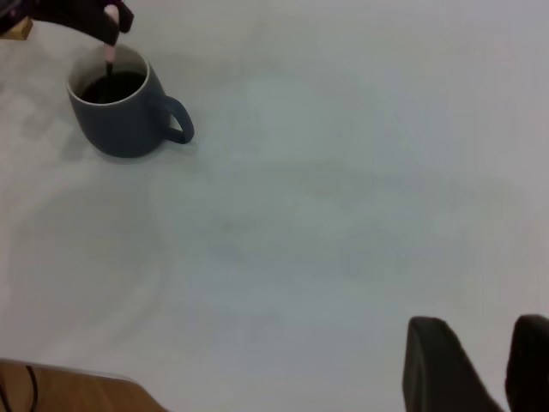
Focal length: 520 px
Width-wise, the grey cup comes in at 10.1 centimeters.
